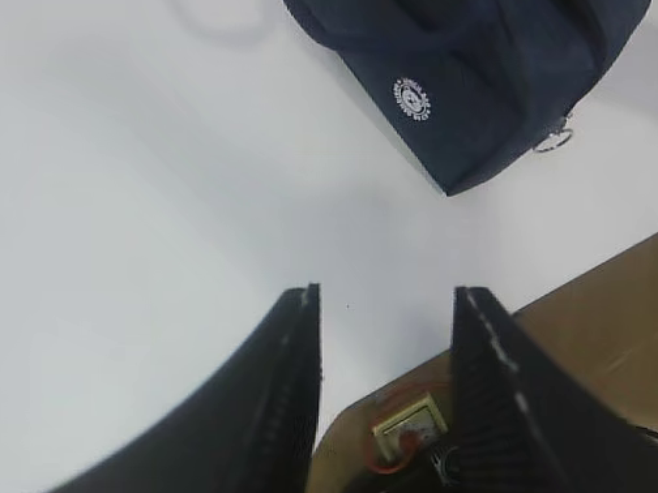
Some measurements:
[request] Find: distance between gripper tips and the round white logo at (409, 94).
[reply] It measures 340mm.
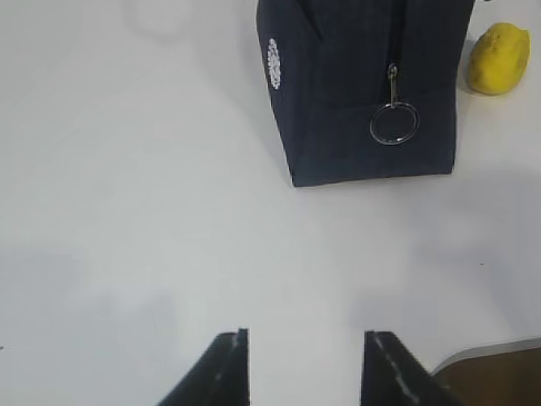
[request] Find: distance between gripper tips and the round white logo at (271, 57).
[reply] It measures 321mm.
